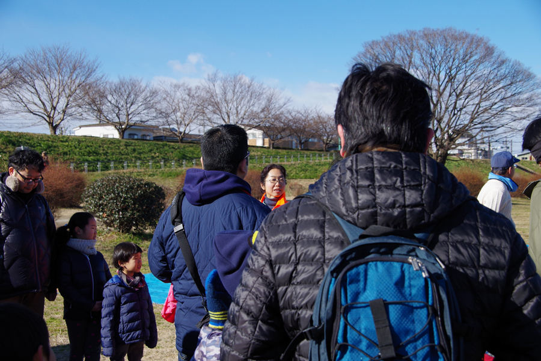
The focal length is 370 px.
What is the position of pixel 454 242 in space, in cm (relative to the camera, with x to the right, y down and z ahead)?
(52, 18, 105)

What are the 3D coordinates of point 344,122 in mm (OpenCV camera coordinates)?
(243, -190, 1216)

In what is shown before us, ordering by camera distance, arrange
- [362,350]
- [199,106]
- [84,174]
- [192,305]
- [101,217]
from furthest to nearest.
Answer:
[199,106] → [84,174] → [101,217] → [192,305] → [362,350]

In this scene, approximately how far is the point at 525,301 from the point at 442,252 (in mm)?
261

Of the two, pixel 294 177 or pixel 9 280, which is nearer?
pixel 9 280

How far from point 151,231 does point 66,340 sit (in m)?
6.02

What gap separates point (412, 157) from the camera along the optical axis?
41.9 inches

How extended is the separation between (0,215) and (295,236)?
3.07 metres

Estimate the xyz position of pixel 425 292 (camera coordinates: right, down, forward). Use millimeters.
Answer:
(409, 296, 982)

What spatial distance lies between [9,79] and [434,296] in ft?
105

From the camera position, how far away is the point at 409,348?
3.14ft

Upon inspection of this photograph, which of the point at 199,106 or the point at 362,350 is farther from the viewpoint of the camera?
the point at 199,106

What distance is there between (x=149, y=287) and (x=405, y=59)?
65.8 ft

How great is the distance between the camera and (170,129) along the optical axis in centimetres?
4147

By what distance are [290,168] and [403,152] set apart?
2867 cm

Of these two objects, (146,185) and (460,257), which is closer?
(460,257)

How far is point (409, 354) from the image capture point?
0.96 metres

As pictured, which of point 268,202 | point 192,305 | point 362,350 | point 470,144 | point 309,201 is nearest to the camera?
point 362,350

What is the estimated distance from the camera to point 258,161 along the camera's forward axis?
3191cm

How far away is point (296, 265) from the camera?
43.4 inches

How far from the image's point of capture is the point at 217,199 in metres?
2.12

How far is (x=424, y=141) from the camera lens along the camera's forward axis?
1183 millimetres

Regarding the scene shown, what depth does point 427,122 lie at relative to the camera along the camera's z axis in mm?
1195
